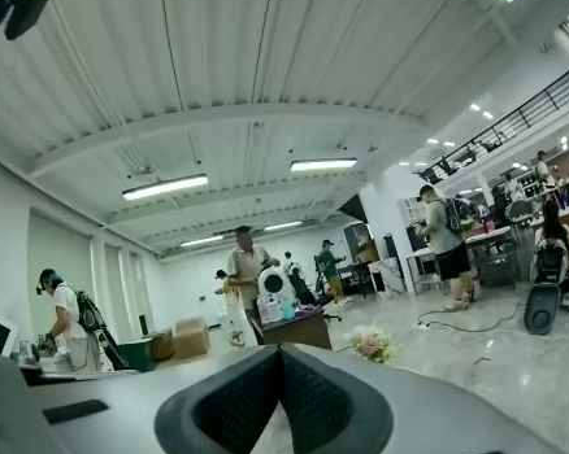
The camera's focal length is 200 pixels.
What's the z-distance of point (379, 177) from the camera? It's 3.977 metres away.
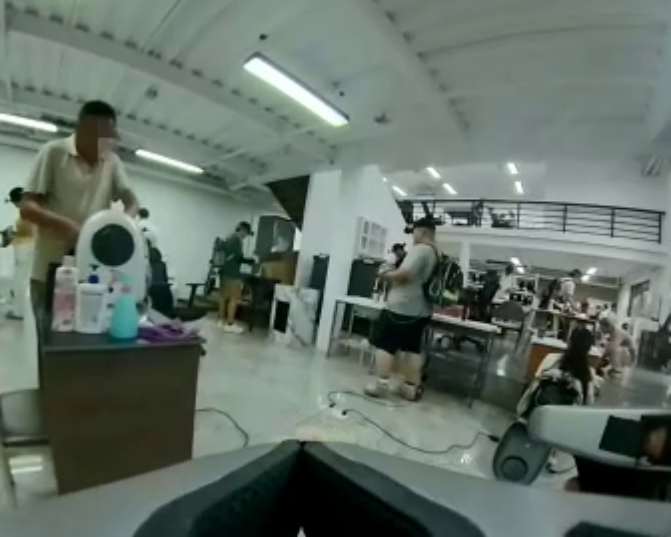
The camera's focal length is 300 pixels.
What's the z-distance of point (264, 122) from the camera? It's 3.316 metres away.
